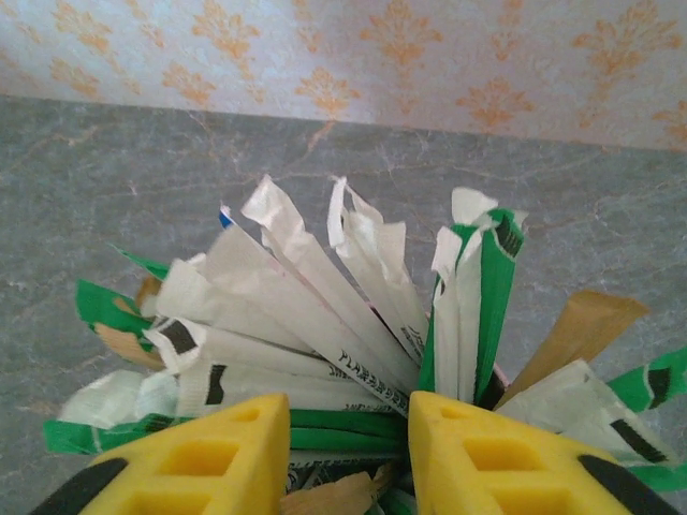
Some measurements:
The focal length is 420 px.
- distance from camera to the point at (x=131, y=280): 378 mm.
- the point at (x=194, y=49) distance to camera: 361 mm.
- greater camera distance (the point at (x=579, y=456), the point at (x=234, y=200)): The point at (x=234, y=200).
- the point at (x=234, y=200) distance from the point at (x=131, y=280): 118 mm.
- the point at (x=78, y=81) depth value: 446 mm.
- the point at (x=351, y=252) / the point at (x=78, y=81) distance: 489 mm.
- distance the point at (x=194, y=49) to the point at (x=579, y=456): 400 mm.
